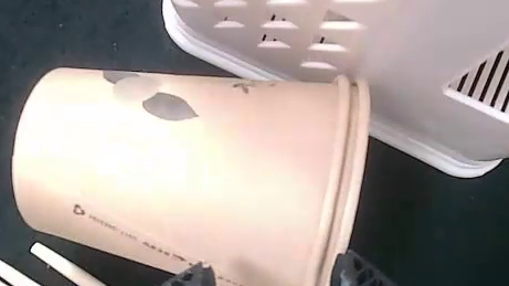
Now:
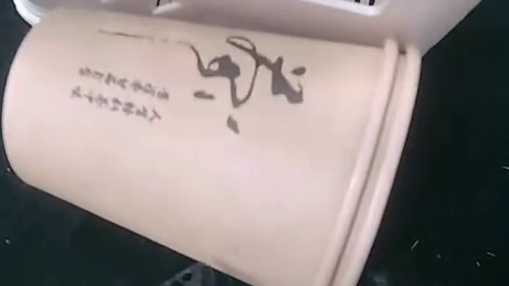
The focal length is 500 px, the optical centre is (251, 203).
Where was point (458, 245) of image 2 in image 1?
out of view
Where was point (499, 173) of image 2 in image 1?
out of view
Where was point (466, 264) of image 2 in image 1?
out of view
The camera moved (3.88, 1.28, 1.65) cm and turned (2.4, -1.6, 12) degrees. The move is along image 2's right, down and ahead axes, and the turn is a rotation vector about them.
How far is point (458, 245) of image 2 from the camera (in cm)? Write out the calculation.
Same point in image 1: out of view, so can't triangulate
Depth ≈ 17.0 cm
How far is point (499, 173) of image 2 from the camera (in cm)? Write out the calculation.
Same point in image 1: out of view, so can't triangulate
Depth ≈ 17.3 cm
